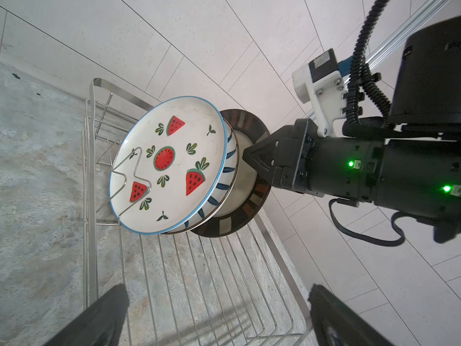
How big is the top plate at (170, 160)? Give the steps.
Actual size ≈ 20.3 cm
Opposite edges: (134, 232), (202, 98)
Apparent size = √((202 - 134)² + (232 - 98)²) = 150 px
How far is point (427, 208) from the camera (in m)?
0.144
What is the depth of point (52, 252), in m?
0.224
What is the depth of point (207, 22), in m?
0.425
